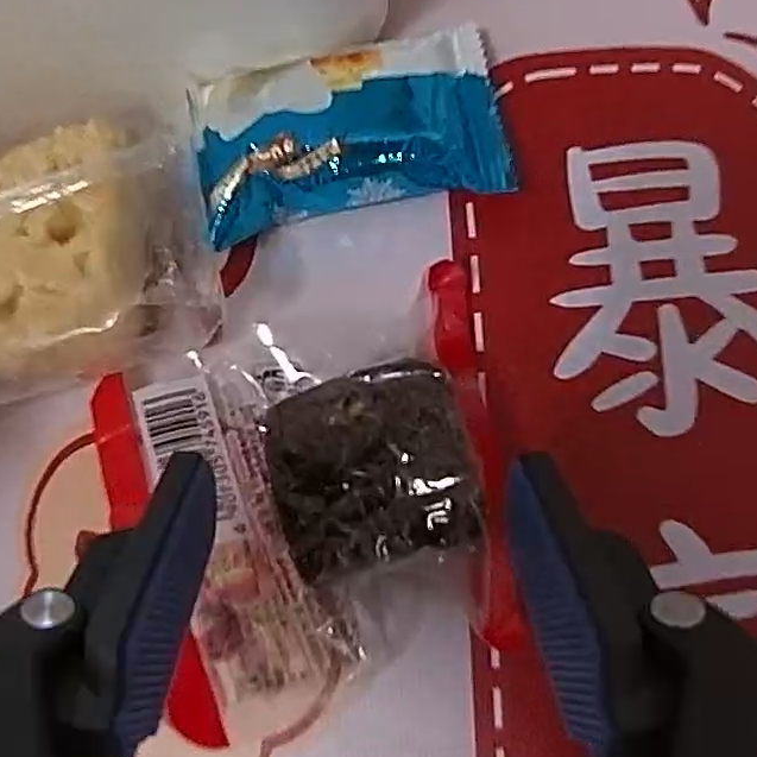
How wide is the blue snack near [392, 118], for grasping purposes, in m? 0.036 m
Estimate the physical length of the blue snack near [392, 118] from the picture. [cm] 6.9 cm
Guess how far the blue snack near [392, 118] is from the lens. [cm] 15.7 cm
